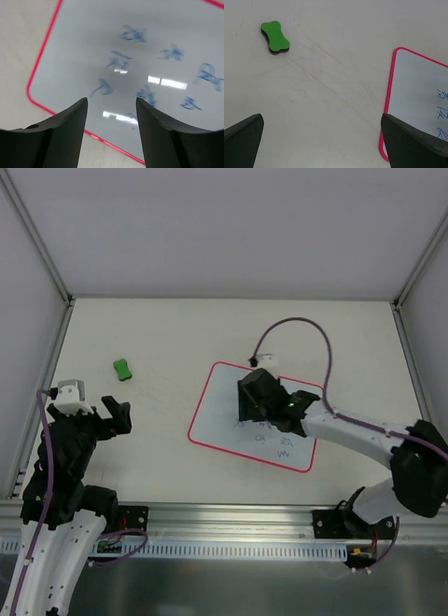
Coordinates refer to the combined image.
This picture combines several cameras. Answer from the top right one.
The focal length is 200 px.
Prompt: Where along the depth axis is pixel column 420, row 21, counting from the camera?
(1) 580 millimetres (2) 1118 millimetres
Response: 1

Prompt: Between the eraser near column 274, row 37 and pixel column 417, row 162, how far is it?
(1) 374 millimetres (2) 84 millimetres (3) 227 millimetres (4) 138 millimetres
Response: 1

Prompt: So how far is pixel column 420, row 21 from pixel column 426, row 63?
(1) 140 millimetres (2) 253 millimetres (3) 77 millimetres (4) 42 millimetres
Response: 1

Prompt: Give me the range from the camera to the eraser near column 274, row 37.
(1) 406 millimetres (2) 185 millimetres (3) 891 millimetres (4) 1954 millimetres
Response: 1

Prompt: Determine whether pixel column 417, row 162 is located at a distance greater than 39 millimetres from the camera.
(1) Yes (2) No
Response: 1

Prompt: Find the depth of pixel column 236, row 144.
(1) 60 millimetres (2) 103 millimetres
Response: 2

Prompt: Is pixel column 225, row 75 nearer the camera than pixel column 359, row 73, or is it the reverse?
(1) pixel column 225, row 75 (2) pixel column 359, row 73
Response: 1

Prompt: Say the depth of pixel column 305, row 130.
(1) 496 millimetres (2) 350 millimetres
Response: 2

